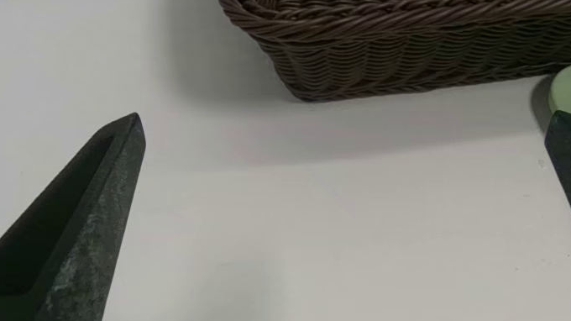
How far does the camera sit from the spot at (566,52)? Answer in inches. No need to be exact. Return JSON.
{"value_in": 14}
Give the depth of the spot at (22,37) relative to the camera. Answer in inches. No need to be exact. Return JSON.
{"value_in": 17}
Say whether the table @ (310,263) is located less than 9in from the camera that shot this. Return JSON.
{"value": false}
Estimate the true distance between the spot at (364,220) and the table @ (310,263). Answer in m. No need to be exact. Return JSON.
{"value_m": 0.04}
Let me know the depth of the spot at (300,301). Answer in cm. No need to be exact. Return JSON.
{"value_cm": 29}
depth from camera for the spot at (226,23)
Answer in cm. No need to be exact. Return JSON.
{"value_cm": 42}
